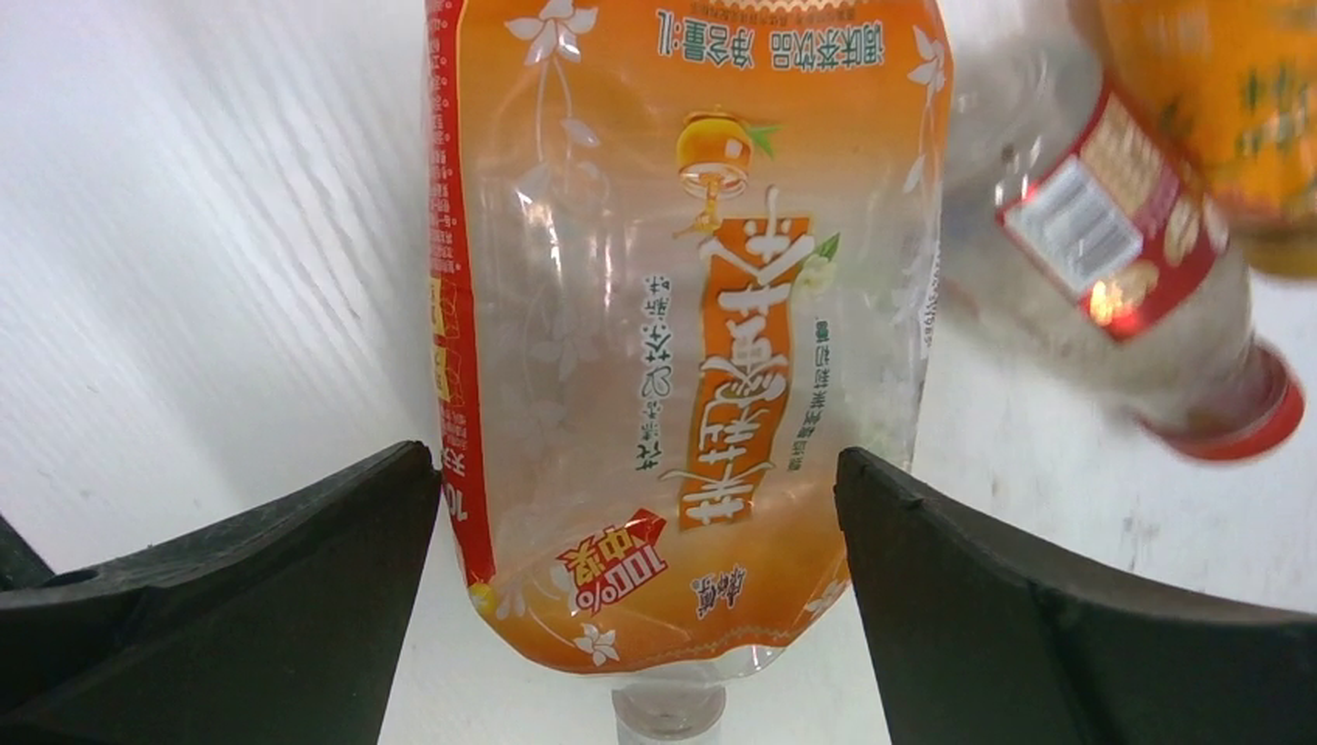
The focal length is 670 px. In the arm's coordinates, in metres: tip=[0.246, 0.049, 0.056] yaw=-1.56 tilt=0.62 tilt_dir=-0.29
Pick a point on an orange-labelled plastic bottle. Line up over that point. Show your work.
Orange-labelled plastic bottle: pixel (684, 311)
Where the gripper would land: (631, 457)
Gap right in the image ≈ 0.007 m
Gap up in the image ≈ 0.036 m
Image right, in the arm's axes = (cos(yaw), sin(yaw)) = (cos(-1.56), sin(-1.56)) = (0.011, -1.000)
Image up, in the arm's axes = (-sin(yaw), cos(yaw)) = (1.000, 0.011)
Move = gap right · image right + gap up · image up = 0.007 · (0.011, -1.000) + 0.036 · (1.000, 0.011) = (0.036, -0.007) m
Goal = tip + move = (0.246, 0.049) + (0.036, -0.007) = (0.282, 0.042) m
Length of the move = √(0.036² + (-0.007)²) = 0.037 m
Lined up to begin with (within 0.02 m)? 0.037 ≥ 0.02, so no
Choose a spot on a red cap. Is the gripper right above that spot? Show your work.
Red cap: pixel (1255, 416)
Where the gripper would land: (631, 457)
Gap right in the image ≈ 0.181 m
Gap up in the image ≈ -0.004 m
Image right, in the arm's axes = (cos(yaw), sin(yaw)) = (cos(-1.56), sin(-1.56)) = (0.011, -1.000)
Image up, in the arm's axes = (-sin(yaw), cos(yaw)) = (1.000, 0.011)
Move = gap right · image right + gap up · image up = 0.181 · (0.011, -1.000) + (-0.004) · (1.000, 0.011) = (-0.002, -0.181) m
Goal = tip + move = (0.246, 0.049) + (-0.002, -0.181) = (0.244, -0.132) m
Length of the move = √((-0.002)² + (-0.181)²) = 0.181 m
Lined up (within 0.02 m)? 0.181 ≥ 0.02, so no
